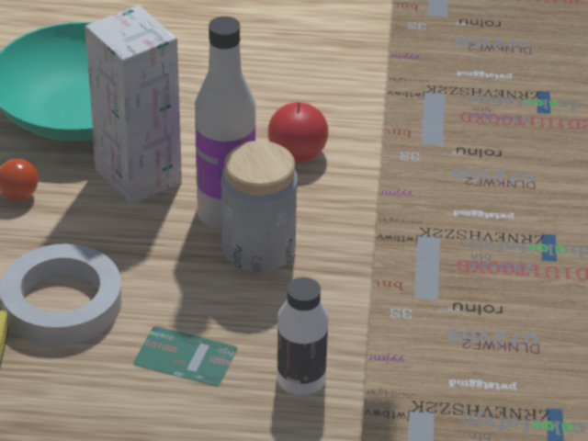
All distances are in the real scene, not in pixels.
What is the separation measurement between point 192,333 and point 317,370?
5.54 inches

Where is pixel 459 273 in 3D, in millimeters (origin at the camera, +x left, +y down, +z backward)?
(-265, 84, -2842)

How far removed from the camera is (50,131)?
6.059 ft

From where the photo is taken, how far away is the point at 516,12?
11.116 ft

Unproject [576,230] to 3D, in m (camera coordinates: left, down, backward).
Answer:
(-0.464, 0.016, -2.924)

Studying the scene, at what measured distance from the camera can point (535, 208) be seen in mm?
2964

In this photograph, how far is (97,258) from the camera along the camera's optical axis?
1.73 metres

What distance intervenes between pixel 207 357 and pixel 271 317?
82 millimetres

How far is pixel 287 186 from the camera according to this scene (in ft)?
5.57

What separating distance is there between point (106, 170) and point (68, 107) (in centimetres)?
12.9

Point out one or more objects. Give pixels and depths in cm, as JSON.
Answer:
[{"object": "jar", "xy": [259, 206], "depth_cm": 169.0}, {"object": "ball", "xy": [17, 179], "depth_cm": 180.0}]

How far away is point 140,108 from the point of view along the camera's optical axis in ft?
5.76

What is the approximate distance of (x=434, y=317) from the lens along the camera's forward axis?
9.073 ft

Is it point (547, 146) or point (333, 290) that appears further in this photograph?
point (547, 146)

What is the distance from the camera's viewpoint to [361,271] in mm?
1759

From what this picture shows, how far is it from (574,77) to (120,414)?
5.940ft

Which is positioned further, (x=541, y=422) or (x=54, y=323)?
(x=541, y=422)

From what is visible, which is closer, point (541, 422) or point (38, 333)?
point (38, 333)
